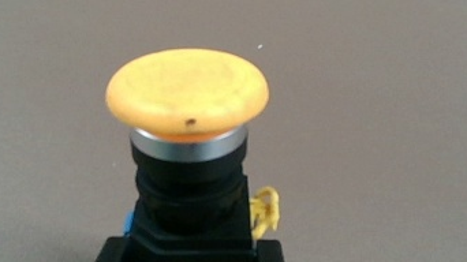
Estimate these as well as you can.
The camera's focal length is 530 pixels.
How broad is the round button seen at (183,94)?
roughly 3.7 cm

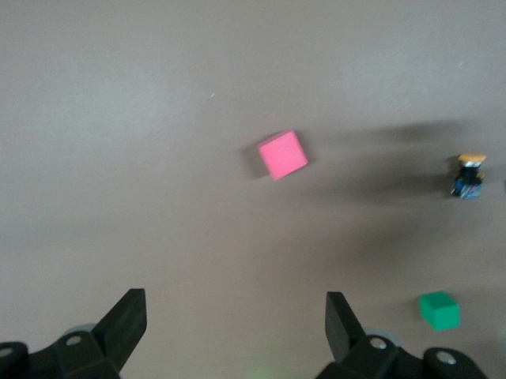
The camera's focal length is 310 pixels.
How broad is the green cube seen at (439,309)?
roughly 7.0 cm

